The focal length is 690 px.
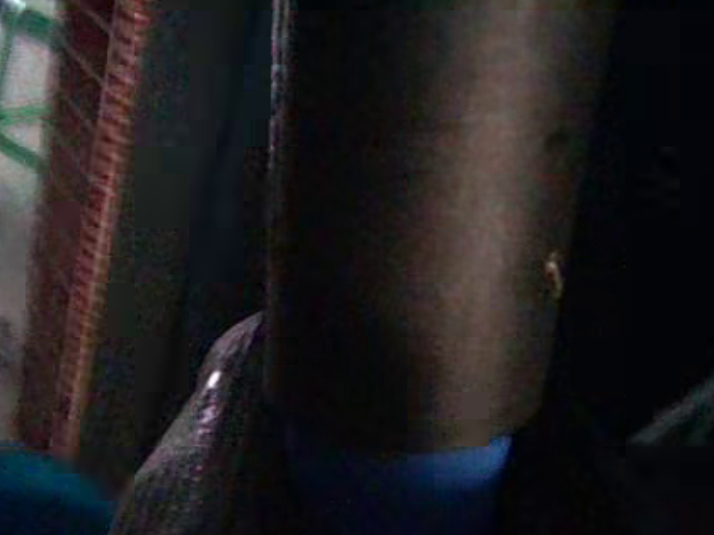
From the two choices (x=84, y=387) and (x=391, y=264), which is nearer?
(x=391, y=264)

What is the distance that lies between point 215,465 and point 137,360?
81.6 cm

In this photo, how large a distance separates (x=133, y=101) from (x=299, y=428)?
2.087 feet

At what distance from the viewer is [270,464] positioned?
0.060m

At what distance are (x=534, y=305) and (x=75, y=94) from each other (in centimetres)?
73.6

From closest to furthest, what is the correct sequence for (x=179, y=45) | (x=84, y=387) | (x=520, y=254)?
(x=520, y=254) < (x=179, y=45) < (x=84, y=387)

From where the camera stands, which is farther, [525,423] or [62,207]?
[62,207]

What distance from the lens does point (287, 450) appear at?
0.062 m

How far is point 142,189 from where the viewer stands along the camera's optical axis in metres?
0.697

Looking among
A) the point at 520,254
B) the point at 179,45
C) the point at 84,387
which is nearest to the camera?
the point at 520,254

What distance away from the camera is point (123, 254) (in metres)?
0.729

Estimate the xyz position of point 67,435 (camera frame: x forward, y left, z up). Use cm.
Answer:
(83.3, 36.7, -21.2)

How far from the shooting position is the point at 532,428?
61 mm

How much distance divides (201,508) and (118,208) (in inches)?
27.04

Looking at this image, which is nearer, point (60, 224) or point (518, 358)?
point (518, 358)

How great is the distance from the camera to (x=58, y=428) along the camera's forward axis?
0.829 metres

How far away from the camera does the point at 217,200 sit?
0.737 metres

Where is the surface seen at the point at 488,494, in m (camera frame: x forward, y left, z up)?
(0.062, -0.012, -0.020)

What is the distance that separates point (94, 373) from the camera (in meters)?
0.800

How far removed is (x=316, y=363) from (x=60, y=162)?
77.0 centimetres

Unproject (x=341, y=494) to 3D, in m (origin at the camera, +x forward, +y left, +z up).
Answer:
(0.063, 0.001, -0.021)

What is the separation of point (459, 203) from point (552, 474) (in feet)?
0.077

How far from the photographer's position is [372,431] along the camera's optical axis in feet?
0.200
